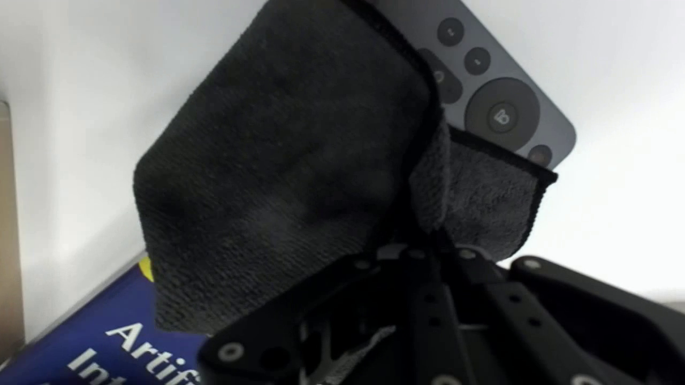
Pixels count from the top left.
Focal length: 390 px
### Could you estimate how far the grey remote at (500, 101) is from the camera? Roughly is fine. Use a full sentence.
The depth of the grey remote at (500, 101) is 200 millimetres.

### For this image, determine the depth of the spot at (504, 68). Roughly is fine. Use a full sentence.
From where the picture was taken, the spot at (504, 68) is about 196 millimetres away.

### please estimate depth for the spot at (587, 129)
Roughly is fine. Use a full sentence.
The distance between the lens and the spot at (587, 129) is 212 millimetres.

### At what distance from the camera does the spot at (49, 181) appear? Roughly is fine. Use a full sentence.
The spot at (49, 181) sits 205 millimetres from the camera.

